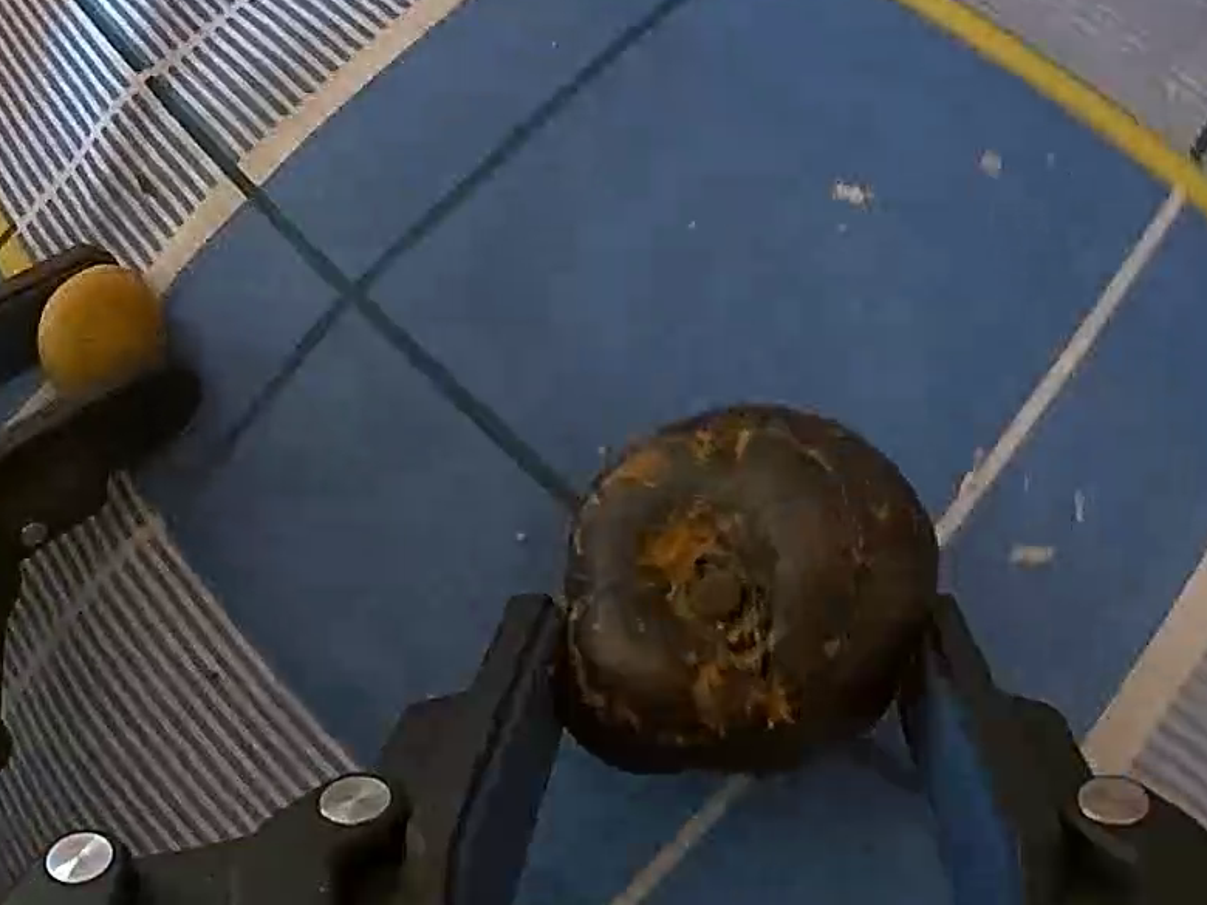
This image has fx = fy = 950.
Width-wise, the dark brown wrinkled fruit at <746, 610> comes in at 45 mm.
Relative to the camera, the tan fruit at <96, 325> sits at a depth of 131 mm.
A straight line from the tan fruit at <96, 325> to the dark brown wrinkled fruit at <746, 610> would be 115 mm long.
